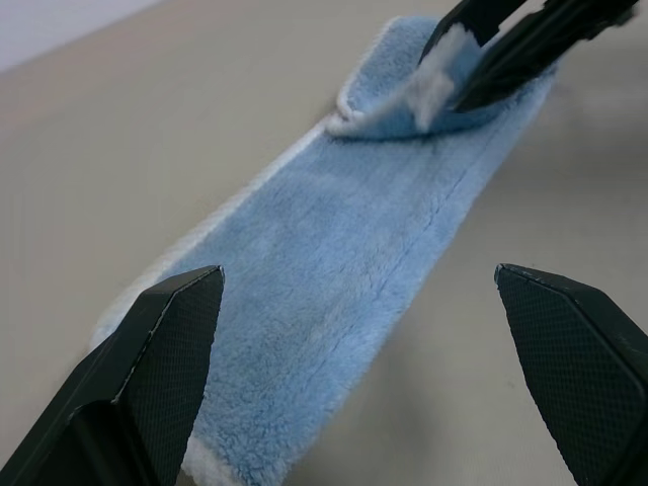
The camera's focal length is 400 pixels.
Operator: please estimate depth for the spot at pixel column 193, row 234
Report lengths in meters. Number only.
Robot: 0.211
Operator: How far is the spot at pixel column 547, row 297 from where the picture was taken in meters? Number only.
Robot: 0.081
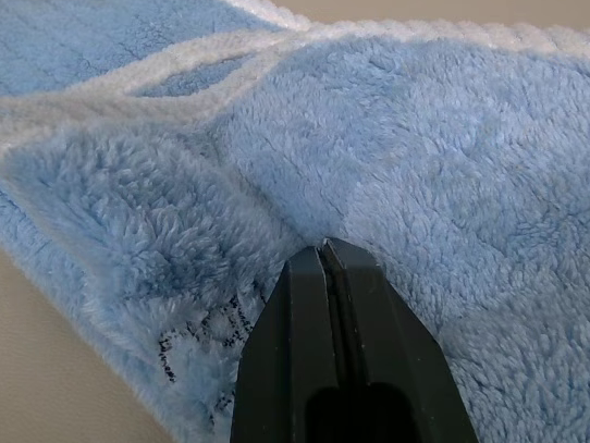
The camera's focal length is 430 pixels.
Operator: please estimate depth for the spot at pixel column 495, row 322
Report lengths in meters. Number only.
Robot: 0.080
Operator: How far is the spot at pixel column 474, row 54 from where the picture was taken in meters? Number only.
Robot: 0.108
